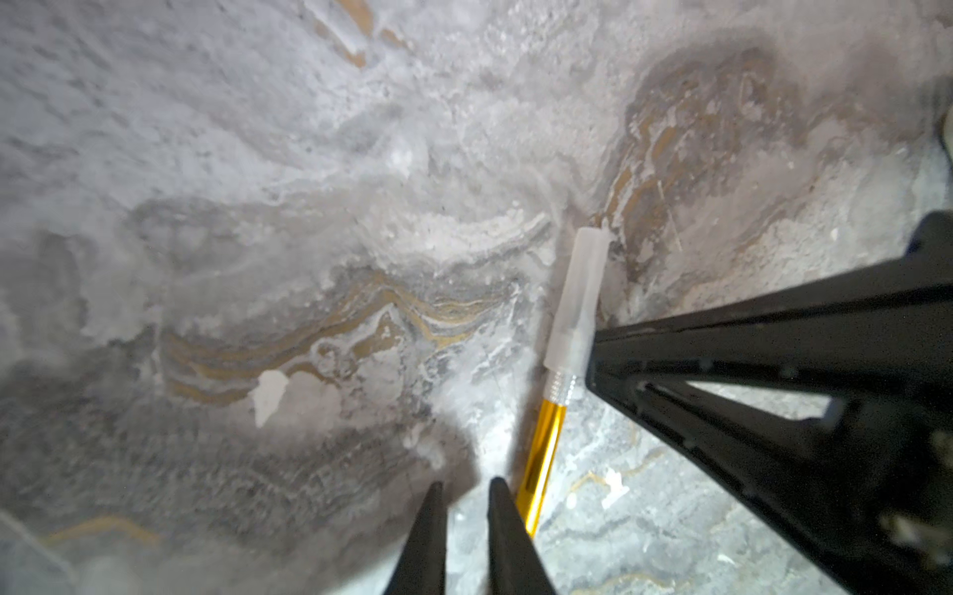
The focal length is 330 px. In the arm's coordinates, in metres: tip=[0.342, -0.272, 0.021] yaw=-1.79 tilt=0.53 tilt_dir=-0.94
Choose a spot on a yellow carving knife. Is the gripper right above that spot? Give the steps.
Yellow carving knife: at (541, 464)
Where the gripper would land: (462, 483)
Error right in the image ≈ 0.025 m
Error up in the image ≈ 0.003 m
Image right, in the arm's axes = (cos(yaw), sin(yaw)) = (cos(-1.79), sin(-1.79)) = (-0.217, -0.976)
Image up, in the arm's axes = (-sin(yaw), cos(yaw)) = (0.976, -0.217)
Move = error right · image right + error up · image up = 0.025 · (-0.217, -0.976) + 0.003 · (0.976, -0.217) = (-0.002, -0.025) m
Target = tip + move = (0.342, -0.272) + (-0.002, -0.025) = (0.340, -0.297) m
Length of the move = √((-0.002)² + (-0.025)²) = 0.025 m
Lined up (within 0.02 m)? 0.025 ≥ 0.02, so no
